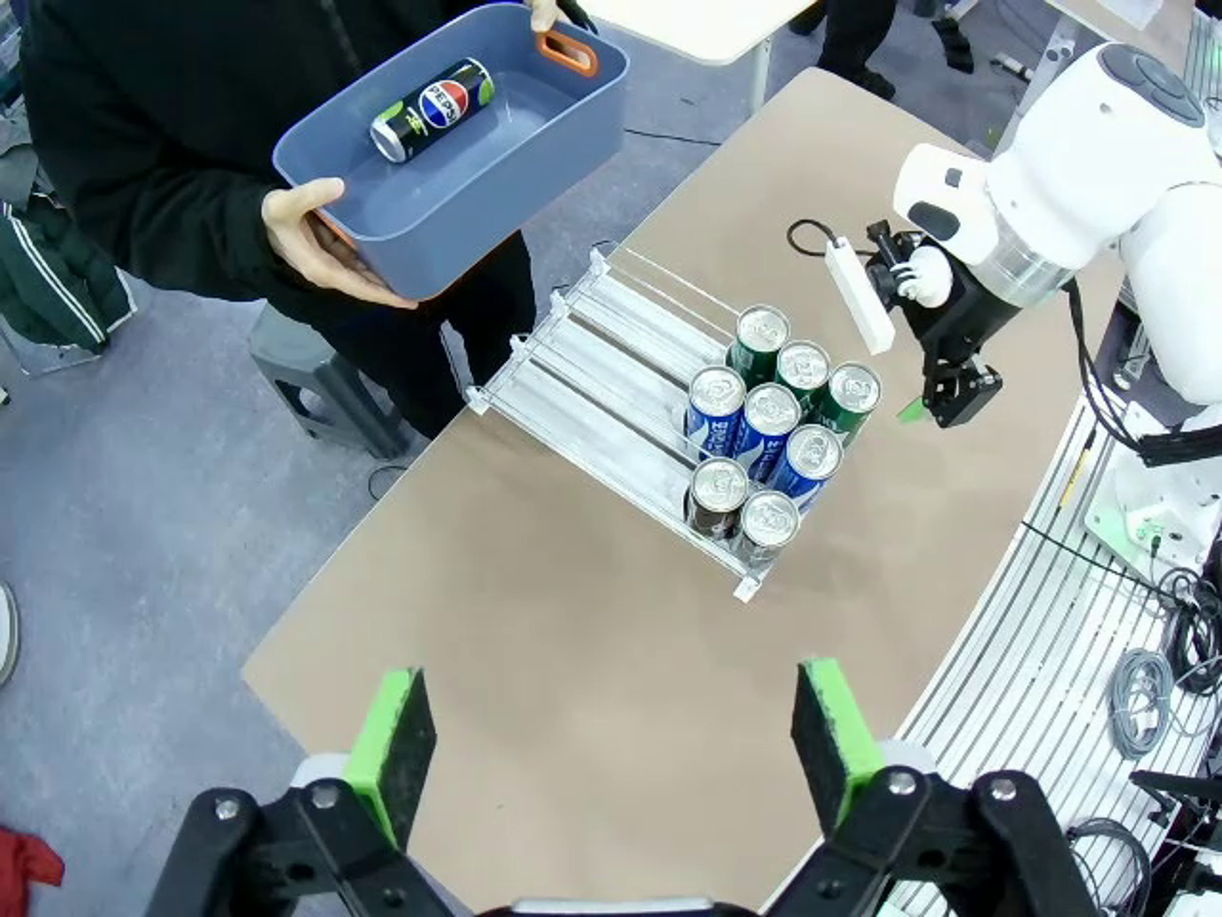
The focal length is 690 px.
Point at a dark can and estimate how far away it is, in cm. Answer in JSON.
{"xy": [718, 478], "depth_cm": 60.5}
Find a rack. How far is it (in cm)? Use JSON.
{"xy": [596, 383], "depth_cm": 77.4}
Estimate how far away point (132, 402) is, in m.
1.828
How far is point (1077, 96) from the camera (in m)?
0.263
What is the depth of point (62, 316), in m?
1.546
